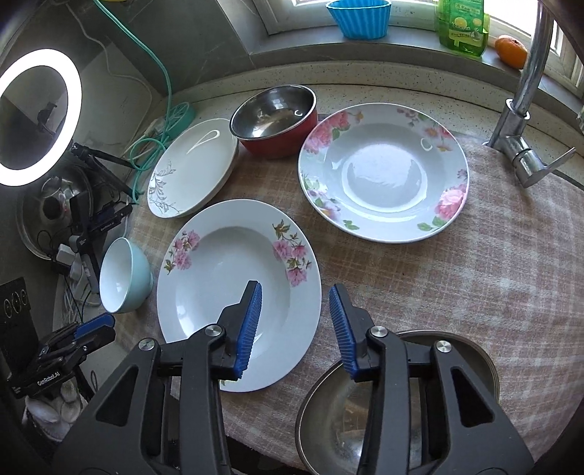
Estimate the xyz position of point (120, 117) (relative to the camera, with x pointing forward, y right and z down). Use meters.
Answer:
(0.420, -0.472, -0.311)

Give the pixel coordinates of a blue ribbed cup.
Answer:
[360,18]

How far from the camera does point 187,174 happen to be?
33.5 cm

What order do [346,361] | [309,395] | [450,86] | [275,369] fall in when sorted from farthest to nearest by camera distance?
[450,86] > [275,369] > [309,395] > [346,361]

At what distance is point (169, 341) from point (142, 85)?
2.188 feet

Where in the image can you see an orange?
(511, 50)

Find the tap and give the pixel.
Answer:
(522, 121)

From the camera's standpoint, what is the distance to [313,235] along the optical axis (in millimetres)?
230

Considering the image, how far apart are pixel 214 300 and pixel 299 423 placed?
0.540 feet

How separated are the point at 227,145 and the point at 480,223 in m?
0.360

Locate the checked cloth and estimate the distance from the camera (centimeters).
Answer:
[456,255], 17.6 centimeters

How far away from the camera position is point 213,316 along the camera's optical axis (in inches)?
9.02

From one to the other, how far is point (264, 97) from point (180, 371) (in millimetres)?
318

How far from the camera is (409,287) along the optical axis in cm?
18.2

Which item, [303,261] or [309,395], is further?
[303,261]

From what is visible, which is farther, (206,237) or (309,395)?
(206,237)

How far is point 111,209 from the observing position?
451 mm

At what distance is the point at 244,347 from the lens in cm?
7.6

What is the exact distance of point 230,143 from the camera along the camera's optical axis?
0.323m

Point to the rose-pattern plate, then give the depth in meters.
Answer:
(383,171), 0.230 meters

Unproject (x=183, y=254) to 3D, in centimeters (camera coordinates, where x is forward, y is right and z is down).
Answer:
(25.1, -13.4, 2.8)

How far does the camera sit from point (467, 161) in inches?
7.92
